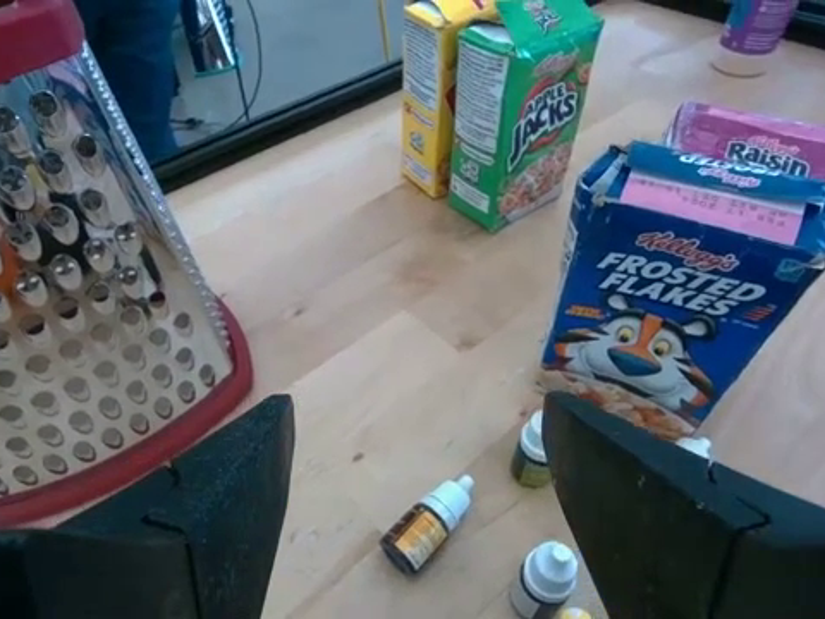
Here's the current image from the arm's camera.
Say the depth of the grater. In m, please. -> 0.197 metres
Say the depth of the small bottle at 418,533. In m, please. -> 0.220 metres
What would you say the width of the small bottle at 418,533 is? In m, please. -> 0.018 metres
